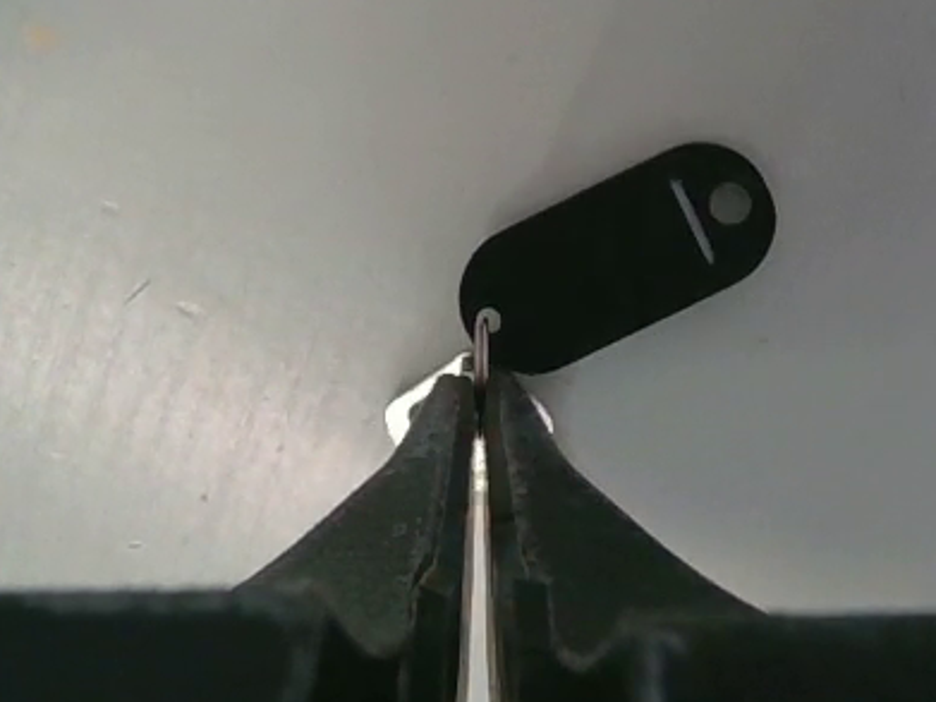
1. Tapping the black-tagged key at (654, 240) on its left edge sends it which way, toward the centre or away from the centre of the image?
Away from the centre
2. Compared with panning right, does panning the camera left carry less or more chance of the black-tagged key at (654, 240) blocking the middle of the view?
Less
